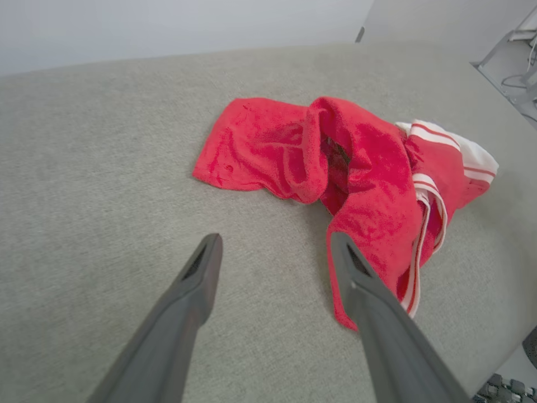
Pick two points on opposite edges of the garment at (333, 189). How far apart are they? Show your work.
Physical size ≈ 24.6 cm
Opposite edges: (217, 121), (437, 250)
Size in pixels = sqrt((437 - 217)^2 + (250 - 121)^2) = 255 px
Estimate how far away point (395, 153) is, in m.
0.229
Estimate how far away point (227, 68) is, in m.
0.357
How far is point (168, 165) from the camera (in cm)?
25.7
